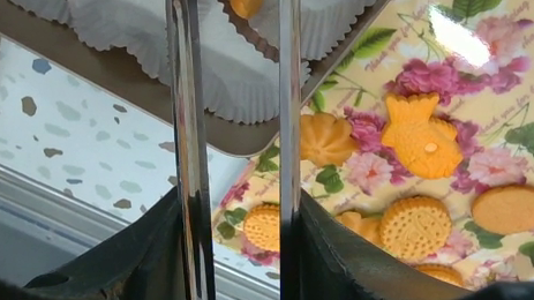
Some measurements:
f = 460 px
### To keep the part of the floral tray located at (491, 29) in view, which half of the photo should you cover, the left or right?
left

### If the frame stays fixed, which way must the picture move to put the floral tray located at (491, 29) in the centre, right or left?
left

